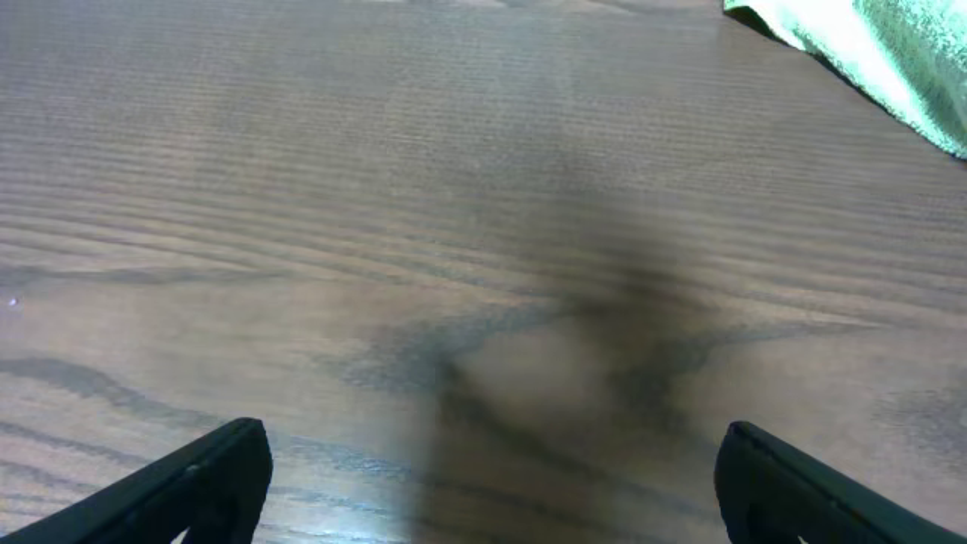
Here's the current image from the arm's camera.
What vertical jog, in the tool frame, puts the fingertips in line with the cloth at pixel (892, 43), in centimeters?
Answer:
6.9 cm up.
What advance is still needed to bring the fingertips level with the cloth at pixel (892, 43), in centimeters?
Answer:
Roughly 19.2 cm.
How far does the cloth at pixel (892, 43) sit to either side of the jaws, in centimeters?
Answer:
19.8 cm right.
